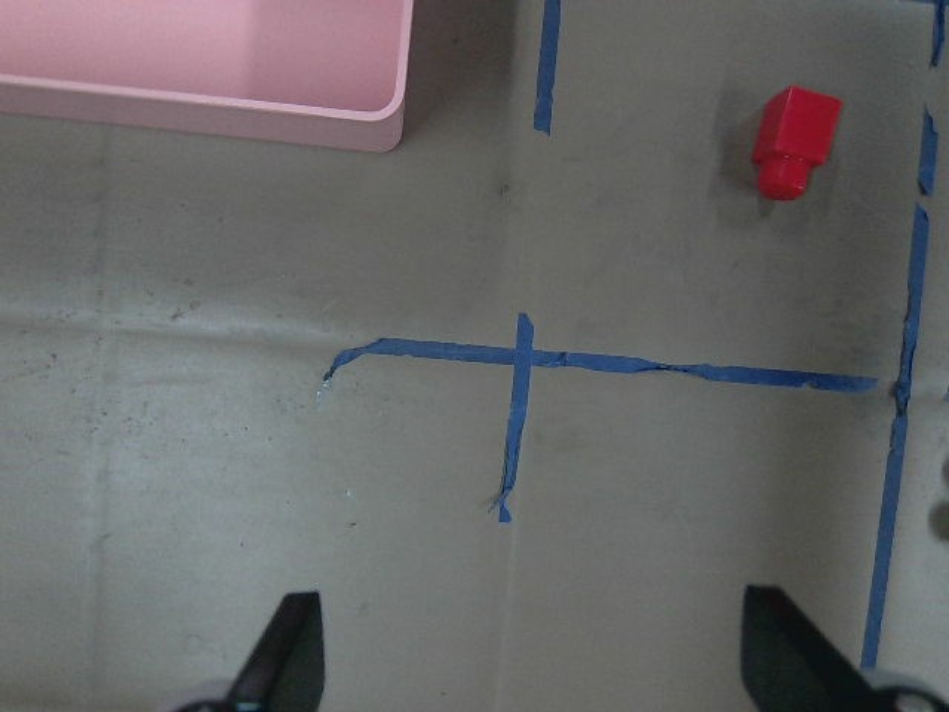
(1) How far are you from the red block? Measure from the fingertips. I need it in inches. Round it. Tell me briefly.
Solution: About 13 in straight-line.
